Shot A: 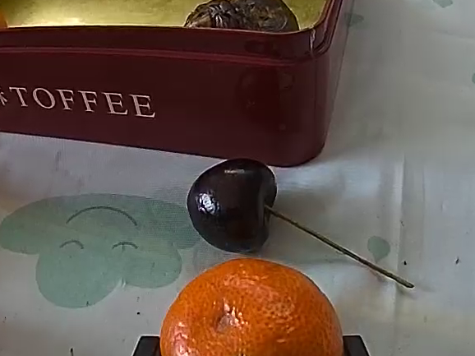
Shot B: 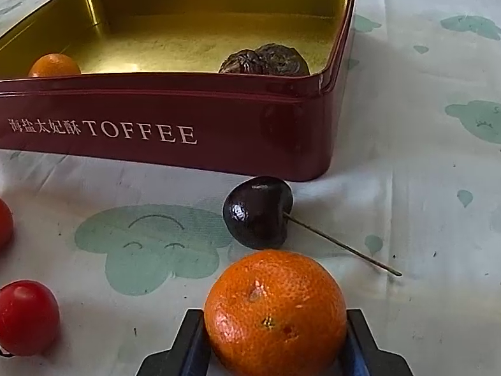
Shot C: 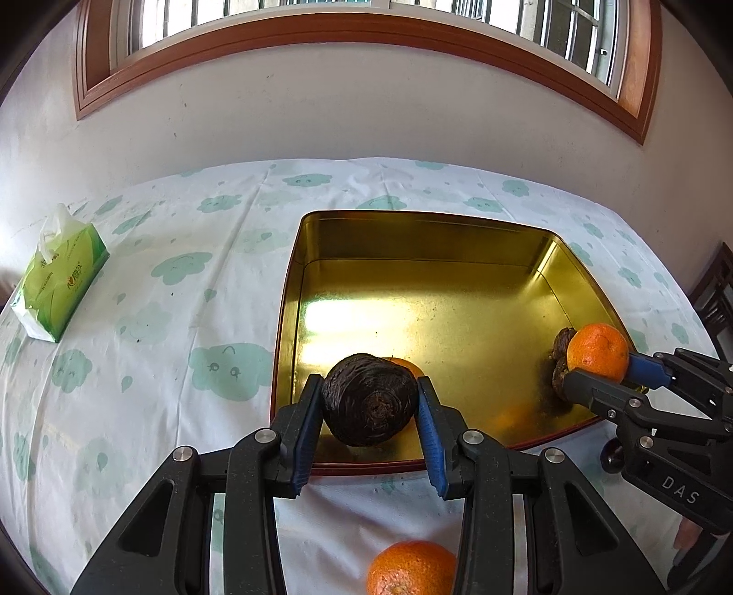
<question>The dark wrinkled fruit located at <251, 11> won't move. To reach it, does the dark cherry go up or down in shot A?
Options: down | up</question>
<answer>up</answer>
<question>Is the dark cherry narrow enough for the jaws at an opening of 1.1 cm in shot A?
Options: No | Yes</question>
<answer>No</answer>
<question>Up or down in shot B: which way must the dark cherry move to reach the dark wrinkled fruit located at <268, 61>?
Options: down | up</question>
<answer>up</answer>
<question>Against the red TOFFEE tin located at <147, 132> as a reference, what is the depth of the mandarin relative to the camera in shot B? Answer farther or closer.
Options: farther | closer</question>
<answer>closer</answer>
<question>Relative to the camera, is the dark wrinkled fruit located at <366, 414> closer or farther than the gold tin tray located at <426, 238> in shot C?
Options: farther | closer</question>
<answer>closer</answer>
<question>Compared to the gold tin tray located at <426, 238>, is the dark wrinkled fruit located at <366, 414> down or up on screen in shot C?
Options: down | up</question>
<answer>down</answer>
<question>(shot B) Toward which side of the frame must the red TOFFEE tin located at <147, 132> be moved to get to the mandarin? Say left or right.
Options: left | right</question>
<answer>right</answer>
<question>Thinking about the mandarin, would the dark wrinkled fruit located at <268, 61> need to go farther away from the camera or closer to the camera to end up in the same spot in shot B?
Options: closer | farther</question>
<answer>closer</answer>
